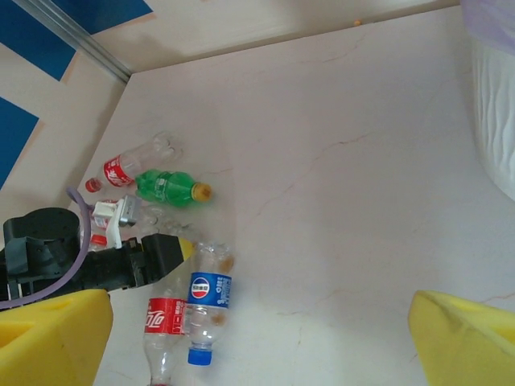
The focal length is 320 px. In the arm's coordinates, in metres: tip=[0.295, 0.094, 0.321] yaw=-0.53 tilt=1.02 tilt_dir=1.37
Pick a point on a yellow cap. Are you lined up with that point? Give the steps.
Yellow cap: pixel (201, 192)
Where the gripper would land if lowered vertically: (396, 341)
Offset right in the image ≈ -0.249 m
Offset up in the image ≈ 0.219 m
Image right, in the arm's axes = (cos(yaw), sin(yaw)) = (cos(-0.53), sin(-0.53)) = (0.863, -0.506)
Image up, in the arm's axes = (-sin(yaw), cos(yaw)) = (0.506, 0.863)
Move = offset right × image right + offset up × image up = -0.249 × (0.863, -0.506) + 0.219 × (0.506, 0.863) = (-0.104, 0.315) m
Goal = tip + move = (0.295, 0.094) + (-0.104, 0.315) = (0.191, 0.409) m
Distance to move = √((-0.104)² + 0.315²) = 0.332 m
Lined up (within 0.02 m)? 0.332 ≥ 0.02, so no
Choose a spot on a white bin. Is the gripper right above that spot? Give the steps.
White bin: pixel (499, 121)
Where the gripper would land if lowered vertically: (396, 341)
Offset right in the image ≈ 0.127 m
Offset up in the image ≈ 0.166 m
Image right, in the arm's axes = (cos(yaw), sin(yaw)) = (cos(-0.53), sin(-0.53)) = (0.863, -0.506)
Image up, in the arm's axes = (-sin(yaw), cos(yaw)) = (0.506, 0.863)
Move = offset right × image right + offset up × image up = 0.127 × (0.863, -0.506) + 0.166 × (0.506, 0.863) = (0.194, 0.079) m
Goal = tip + move = (0.295, 0.094) + (0.194, 0.079) = (0.489, 0.173) m
Distance to move = √(0.194² + 0.079²) = 0.209 m
Lined up (within 0.02 m)? 0.209 ≥ 0.02, so no
